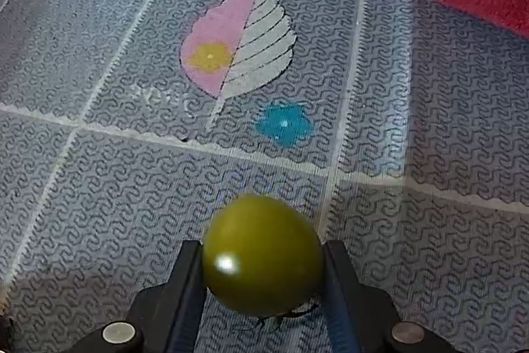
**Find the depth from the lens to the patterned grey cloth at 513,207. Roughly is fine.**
13cm

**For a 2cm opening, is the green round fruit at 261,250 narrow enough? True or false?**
false

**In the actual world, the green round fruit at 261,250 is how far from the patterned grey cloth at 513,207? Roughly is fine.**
9cm

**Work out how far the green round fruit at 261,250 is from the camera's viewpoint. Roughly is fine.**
10cm

